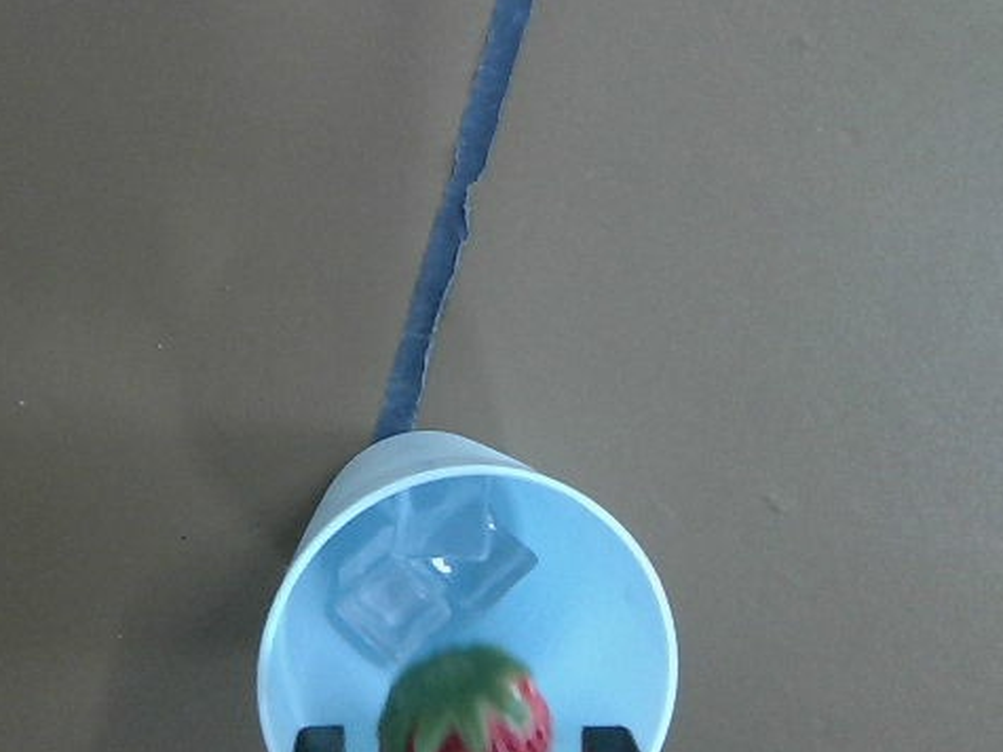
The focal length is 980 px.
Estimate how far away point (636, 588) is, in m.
0.19
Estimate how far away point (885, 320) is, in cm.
26.8
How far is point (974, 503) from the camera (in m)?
0.27
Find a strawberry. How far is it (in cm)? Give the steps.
Position in the image: (467, 702)
Opposite edges: (387, 701), (543, 701)
Size in pixels = 543 − 387 = 156 px
True size ≈ 2.9 cm
Distance = focal length × true size / size in pixels = 980 × 2.9 / 156 = 18.2 cm
